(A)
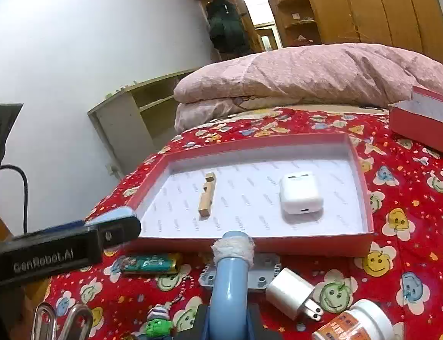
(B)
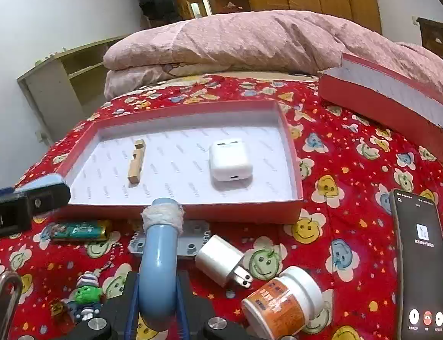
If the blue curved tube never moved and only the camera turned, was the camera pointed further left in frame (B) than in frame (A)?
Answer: no
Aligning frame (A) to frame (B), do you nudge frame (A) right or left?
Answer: left
